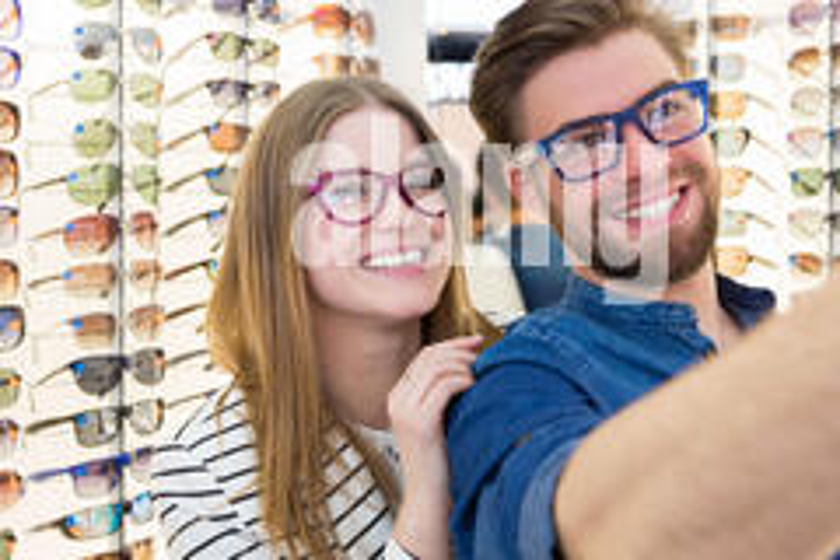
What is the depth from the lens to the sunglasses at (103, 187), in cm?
268.9
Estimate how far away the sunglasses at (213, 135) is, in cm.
297.9
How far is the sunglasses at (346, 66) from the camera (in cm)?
329.6
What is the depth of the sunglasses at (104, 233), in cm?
267.4
